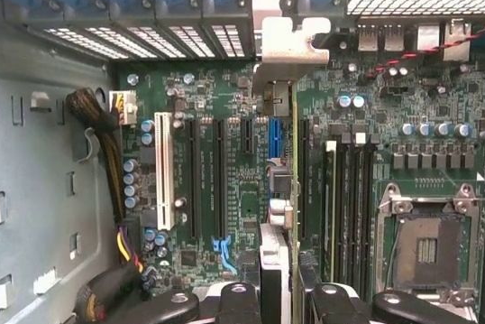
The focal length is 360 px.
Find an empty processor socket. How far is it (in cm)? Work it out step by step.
Position in the image: (428, 249)
Edge pixels: (430, 215), (430, 287)
Apparent size = 287 - 215 = 72 px
Actual size ~ 5.6 cm
Distance = focal length * actual size / apparent size = 360 * 5.6 / 72 = 28.0 cm
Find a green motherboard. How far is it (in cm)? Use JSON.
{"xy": [239, 205], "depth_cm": 26.9}
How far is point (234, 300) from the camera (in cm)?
10.0
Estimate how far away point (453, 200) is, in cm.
26.0
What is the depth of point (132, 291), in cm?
24.5
